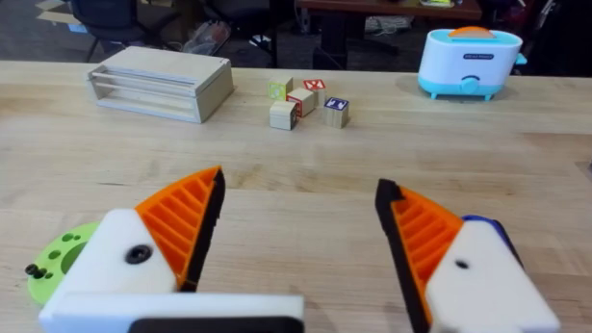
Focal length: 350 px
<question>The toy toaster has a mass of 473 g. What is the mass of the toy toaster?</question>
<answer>The toy toaster has a mass of 473 g.</answer>
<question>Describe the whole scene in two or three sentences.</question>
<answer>An open gripper with orange, ribbed fingers and white parts hovers over a light wooden table. Towards the back of the table are a pale wooden box-like object, a small group of wooden blocks and a white and light blue toy toaster. A green disc with holes is partly visible at the left, and chairs and other clutter can be seen beyond the table.</answer>
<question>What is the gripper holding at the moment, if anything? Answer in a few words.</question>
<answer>Nothing; it's empty.</answer>
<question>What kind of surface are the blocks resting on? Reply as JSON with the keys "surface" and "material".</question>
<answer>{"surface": "table", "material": "light wood"}</answer>
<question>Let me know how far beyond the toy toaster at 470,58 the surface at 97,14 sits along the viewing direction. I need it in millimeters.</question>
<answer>Around 1413 millimetres</answer>
